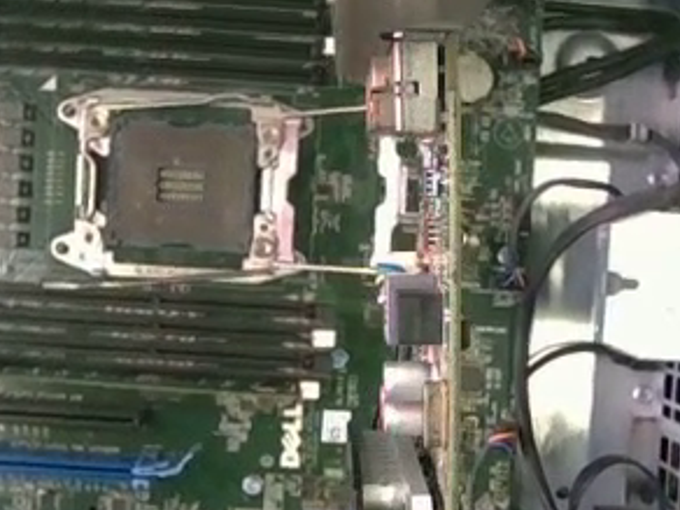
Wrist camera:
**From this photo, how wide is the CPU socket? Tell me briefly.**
It's about 85mm across.

